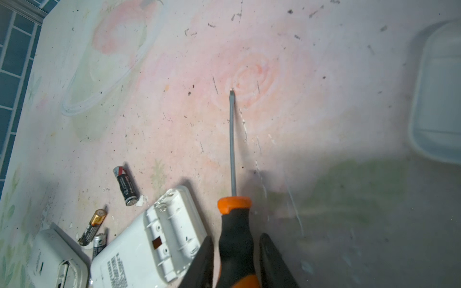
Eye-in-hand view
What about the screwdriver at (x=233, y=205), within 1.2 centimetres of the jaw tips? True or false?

False.

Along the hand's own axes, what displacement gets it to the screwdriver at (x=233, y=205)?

Right 0.1 centimetres; up 2.1 centimetres; forward 0.7 centimetres.

